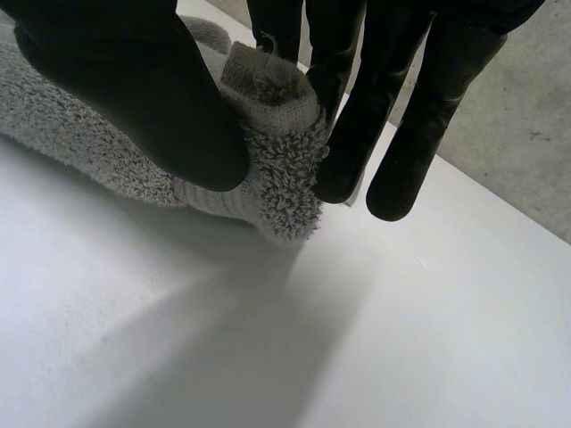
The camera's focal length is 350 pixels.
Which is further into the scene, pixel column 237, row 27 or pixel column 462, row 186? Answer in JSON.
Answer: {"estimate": "pixel column 237, row 27"}
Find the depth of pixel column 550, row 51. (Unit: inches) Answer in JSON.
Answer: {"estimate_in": 19.4}
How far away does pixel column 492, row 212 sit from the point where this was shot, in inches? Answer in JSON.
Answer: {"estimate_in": 19.7}
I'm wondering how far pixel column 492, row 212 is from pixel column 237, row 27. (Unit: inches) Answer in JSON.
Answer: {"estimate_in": 23.0}
